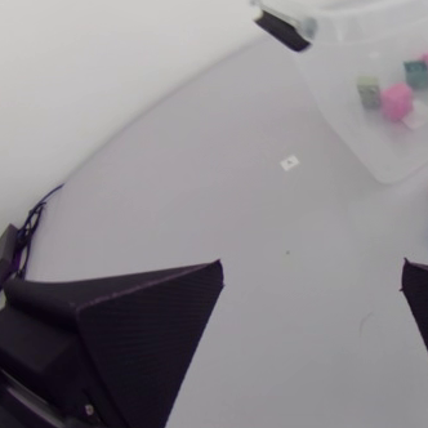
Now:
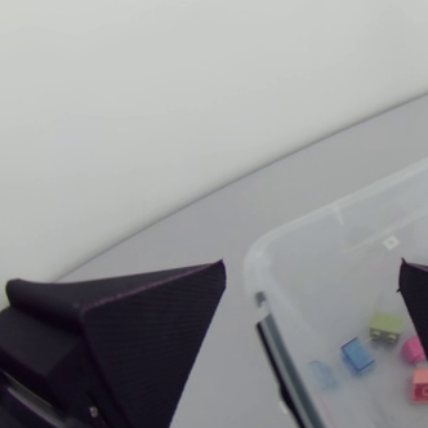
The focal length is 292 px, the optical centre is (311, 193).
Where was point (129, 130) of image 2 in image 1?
[159, 10]
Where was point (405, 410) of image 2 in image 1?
[396, 154]
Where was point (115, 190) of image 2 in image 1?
[145, 62]
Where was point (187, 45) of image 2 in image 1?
out of view
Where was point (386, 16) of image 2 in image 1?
out of view
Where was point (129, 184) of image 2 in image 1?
[157, 56]
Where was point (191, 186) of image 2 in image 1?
[210, 55]
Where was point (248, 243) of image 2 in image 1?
[258, 76]
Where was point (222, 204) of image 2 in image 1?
[236, 62]
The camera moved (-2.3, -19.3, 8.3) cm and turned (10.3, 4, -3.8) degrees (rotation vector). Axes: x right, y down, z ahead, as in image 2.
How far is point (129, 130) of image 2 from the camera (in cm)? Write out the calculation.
Same point in image 1: (159, 10)
Lens distortion: too large to triangulate
Depth ≈ 37.6 cm
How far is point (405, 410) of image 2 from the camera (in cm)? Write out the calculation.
Same point in image 1: (396, 154)
Lens distortion: too large to triangulate
Depth ≈ 21.6 cm
